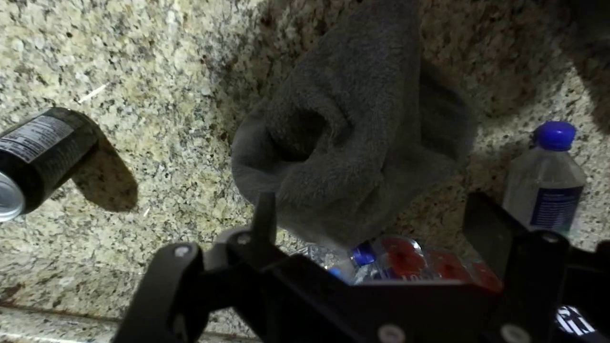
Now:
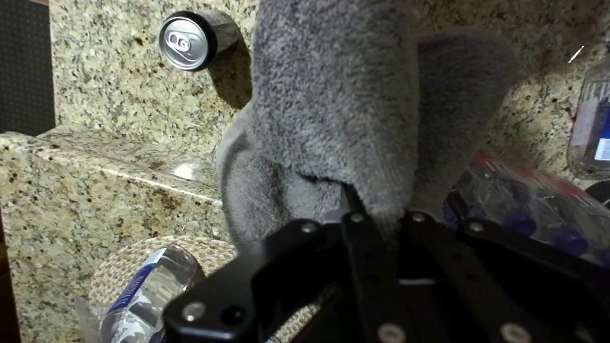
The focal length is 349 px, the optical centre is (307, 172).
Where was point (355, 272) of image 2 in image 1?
on the gripper
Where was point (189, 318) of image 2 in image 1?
on the gripper
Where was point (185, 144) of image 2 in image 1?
[54, 251]
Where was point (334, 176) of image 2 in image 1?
moved
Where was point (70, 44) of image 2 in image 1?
out of view
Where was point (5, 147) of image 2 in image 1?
out of view
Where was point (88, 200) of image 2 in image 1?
out of view
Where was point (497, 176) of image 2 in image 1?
hidden
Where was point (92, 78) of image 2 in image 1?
out of view
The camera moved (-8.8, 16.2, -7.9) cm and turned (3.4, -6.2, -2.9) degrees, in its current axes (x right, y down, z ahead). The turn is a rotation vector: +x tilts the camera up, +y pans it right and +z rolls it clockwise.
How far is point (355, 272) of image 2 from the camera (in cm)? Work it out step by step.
Same point in image 1: it moves with the camera, so can't triangulate
Estimated depth: about 9.2 cm
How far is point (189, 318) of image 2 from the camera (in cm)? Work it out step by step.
Same point in image 1: it moves with the camera, so can't triangulate
Estimated depth: about 8.2 cm
